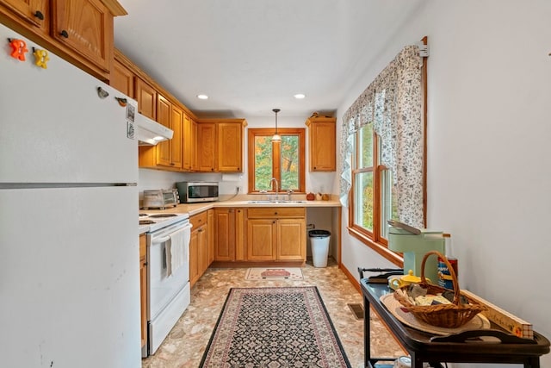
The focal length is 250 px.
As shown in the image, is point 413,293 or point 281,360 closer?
point 413,293

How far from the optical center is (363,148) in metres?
2.88

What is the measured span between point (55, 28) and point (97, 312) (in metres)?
1.15

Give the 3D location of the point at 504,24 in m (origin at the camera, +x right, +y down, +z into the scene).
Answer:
(0.91, -0.63, 1.01)

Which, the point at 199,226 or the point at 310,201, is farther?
the point at 310,201

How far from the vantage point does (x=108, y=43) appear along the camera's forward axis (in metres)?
1.36

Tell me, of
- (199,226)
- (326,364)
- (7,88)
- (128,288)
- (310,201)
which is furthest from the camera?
(310,201)

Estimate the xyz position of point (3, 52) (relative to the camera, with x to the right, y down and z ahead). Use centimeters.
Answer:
(-72, -35, 67)

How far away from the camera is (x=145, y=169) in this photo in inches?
116

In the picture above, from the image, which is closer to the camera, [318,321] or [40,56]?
[40,56]

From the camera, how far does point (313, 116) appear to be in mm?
3969

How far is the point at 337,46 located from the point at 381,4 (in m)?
0.54

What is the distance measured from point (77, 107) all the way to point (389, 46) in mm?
2124

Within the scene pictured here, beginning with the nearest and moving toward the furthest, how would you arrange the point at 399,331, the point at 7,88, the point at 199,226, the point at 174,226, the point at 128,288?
the point at 7,88
the point at 399,331
the point at 128,288
the point at 174,226
the point at 199,226

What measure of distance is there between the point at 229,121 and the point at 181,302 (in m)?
2.62

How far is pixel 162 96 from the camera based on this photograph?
2.74m

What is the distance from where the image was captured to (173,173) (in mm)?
3793

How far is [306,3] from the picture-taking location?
1583 millimetres

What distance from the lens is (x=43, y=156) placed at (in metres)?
0.77

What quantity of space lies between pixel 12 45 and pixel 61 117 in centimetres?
22

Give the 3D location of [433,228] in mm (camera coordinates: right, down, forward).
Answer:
(937, 266, 1506)

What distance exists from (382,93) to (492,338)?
5.39 feet

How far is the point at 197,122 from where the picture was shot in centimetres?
394
